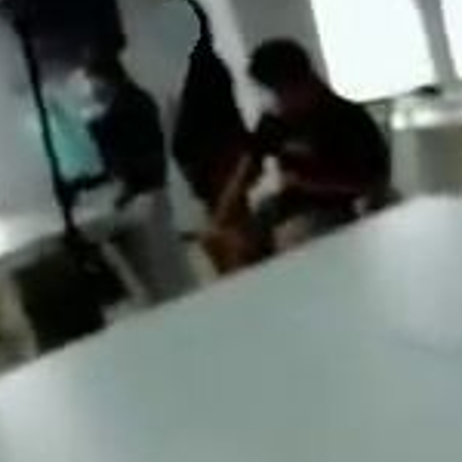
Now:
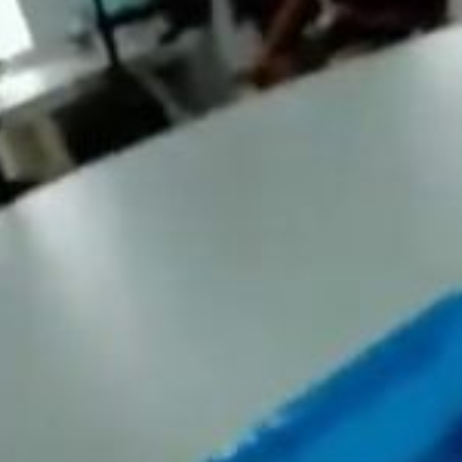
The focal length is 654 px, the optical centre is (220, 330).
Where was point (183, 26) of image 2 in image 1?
[137, 190]
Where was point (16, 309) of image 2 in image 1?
out of view
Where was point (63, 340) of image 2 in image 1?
out of view
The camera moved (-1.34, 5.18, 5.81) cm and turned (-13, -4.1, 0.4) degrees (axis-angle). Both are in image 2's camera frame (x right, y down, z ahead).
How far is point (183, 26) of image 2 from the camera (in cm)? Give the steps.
In image 1: (137, 190)
Lens distortion: too large to triangulate
Depth ≈ 211.3 cm
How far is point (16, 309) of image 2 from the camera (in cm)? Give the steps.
In image 1: out of view, so can't triangulate
Depth ≈ 46.5 cm
